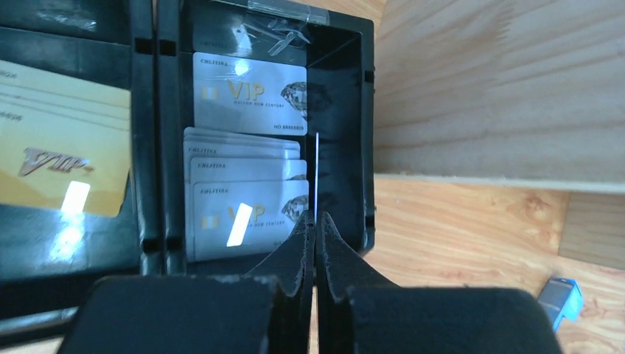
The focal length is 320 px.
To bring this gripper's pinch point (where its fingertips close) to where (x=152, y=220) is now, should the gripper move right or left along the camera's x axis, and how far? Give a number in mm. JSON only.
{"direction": "left", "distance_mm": 73}

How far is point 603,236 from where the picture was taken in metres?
0.412

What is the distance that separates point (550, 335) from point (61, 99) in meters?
0.238

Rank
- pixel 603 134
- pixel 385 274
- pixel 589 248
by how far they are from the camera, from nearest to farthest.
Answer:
pixel 603 134, pixel 385 274, pixel 589 248

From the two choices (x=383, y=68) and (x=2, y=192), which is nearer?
(x=2, y=192)

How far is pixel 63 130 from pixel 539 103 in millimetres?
250

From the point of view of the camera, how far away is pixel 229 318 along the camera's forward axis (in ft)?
0.101

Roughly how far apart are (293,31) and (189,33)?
6.1 centimetres

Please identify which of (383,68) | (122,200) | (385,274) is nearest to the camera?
(122,200)

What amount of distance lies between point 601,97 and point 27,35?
28.2 centimetres

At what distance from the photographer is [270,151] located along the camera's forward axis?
241mm

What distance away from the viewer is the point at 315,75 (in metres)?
0.244

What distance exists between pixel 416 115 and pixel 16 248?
0.824ft

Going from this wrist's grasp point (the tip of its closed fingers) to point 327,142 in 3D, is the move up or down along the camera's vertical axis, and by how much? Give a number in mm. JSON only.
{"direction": "up", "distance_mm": 45}

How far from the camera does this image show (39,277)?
185mm

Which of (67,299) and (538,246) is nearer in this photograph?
(67,299)

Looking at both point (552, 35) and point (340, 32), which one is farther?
point (340, 32)

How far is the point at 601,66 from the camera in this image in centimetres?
12.2

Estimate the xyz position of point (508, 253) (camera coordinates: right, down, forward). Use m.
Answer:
(0.238, 0.091, 0.395)

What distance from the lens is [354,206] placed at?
0.676 ft

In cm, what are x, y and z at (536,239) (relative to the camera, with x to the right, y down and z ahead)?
(29.2, 7.9, 42.2)

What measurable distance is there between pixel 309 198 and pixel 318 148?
0.041 m

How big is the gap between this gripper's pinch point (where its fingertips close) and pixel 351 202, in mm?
64

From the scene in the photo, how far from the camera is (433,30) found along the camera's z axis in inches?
8.44

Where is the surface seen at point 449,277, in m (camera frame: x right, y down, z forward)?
(0.145, 0.107, 0.349)

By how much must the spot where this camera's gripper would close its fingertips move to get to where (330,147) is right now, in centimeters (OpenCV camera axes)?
(1.0, -4.1, 8.1)

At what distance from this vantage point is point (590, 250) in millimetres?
419
